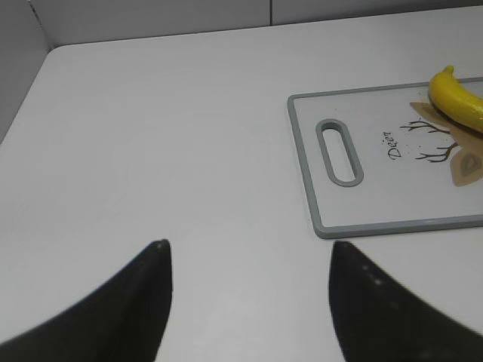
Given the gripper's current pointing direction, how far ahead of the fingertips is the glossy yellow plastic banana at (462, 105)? 340 mm
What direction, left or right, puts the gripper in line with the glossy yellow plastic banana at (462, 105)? right
